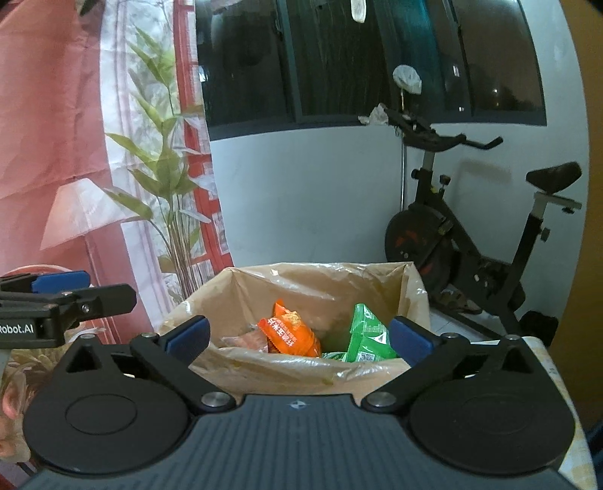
camera-to-spot at pixel 382,66 minus camera-to-spot at pixel 425,230? Roughly is fine.
Answer: Roughly 272 mm farther from the camera.
Checking: how far is the spot at pixel 382,66 from the spot at pixel 459,253? Roughly is fine.
Answer: Looks like 1287 mm.
Depth reading at the spot at pixel 459,253? Roughly is fine.
Answer: The spot at pixel 459,253 sits about 1152 mm away.
The spot at pixel 346,401 is less than 23 mm from camera, true? Answer yes or no.
Answer: no
How far away from the viewer does the spot at pixel 158,94 sit? Roughly is fine.
Answer: The depth is 636 mm.
Tell me if the spot at pixel 154,168 is nearer to the camera than 300 mm. Answer yes or no.
Answer: no
What depth would a depth sensor at the camera report for the spot at pixel 251,358? Roughly is fine.
Answer: Estimated at 238 mm.
